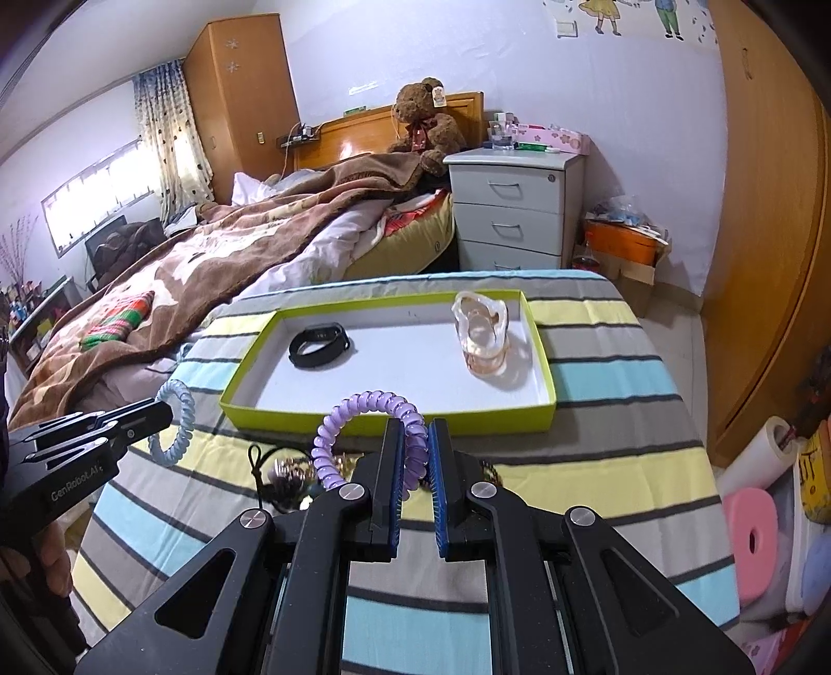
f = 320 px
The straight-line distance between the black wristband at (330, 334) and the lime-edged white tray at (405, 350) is 3 inches.
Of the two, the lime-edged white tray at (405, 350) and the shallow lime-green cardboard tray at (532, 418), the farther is the lime-edged white tray.
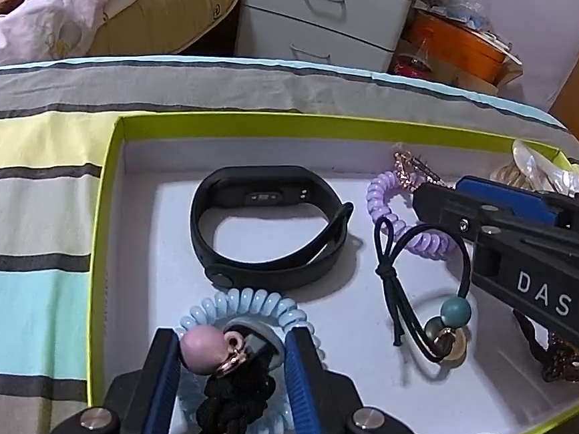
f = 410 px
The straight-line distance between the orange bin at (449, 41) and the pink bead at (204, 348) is 45 inches.
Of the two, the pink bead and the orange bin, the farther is the orange bin.
